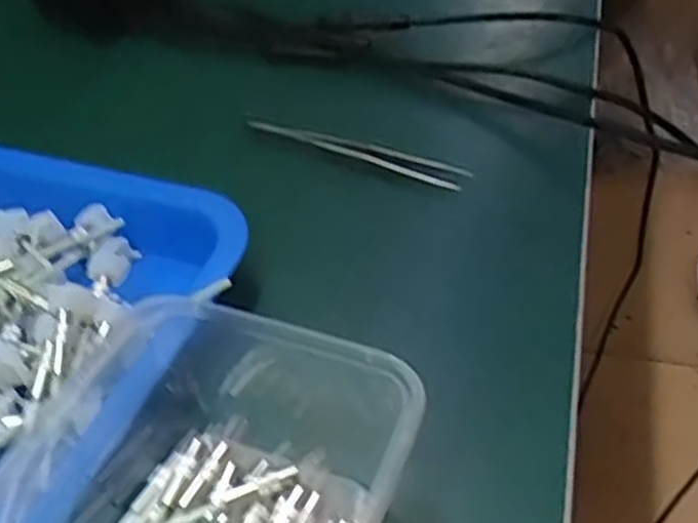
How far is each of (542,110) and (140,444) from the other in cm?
26.6

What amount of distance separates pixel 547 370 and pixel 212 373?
11.53 inches

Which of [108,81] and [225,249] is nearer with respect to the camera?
[225,249]

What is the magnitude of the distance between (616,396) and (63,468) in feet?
3.46

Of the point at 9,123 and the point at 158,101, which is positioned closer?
the point at 158,101

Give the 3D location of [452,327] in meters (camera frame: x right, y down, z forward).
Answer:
(0.072, 0.046, 0.568)

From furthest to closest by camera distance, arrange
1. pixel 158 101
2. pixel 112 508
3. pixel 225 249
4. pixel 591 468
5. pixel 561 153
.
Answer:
pixel 591 468, pixel 158 101, pixel 561 153, pixel 225 249, pixel 112 508

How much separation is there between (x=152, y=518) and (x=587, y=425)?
1010 mm

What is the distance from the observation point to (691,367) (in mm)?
1233

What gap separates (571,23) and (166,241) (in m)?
0.29

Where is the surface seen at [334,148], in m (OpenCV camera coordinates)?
(-0.008, -0.061, 0.437)

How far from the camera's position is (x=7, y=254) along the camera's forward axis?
1.211ft

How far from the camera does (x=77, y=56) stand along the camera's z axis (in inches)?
22.78

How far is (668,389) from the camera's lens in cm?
122.6

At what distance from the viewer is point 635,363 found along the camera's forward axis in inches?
49.31

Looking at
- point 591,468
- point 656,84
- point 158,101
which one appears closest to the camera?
point 158,101

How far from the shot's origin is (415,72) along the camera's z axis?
1.560 feet

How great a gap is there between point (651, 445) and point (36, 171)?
1.01 meters

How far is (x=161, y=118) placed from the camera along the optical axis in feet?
1.89

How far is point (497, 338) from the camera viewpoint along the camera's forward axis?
1.839 ft

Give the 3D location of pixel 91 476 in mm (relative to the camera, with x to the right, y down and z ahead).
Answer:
(-97, 81, 307)

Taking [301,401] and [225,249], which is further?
[225,249]

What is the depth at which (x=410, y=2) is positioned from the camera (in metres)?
0.70
